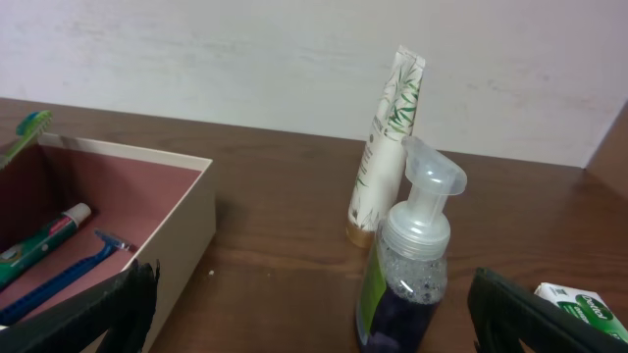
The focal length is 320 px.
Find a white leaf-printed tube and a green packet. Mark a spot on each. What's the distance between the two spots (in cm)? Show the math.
White leaf-printed tube: pixel (376, 187), depth ≈ 31.9 cm
Green packet: pixel (581, 302), depth ≈ 28.4 cm
Difference across the image ≈ 20.5 cm
Depth difference = 31.9 − 28.4 = 3.5 cm
Distance = √(difference across the image² + depth difference²) = √(20.5² + 3.5²) = 20.8 cm
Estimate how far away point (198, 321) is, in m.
0.261
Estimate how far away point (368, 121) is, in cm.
59.1
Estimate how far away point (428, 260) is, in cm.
19.0
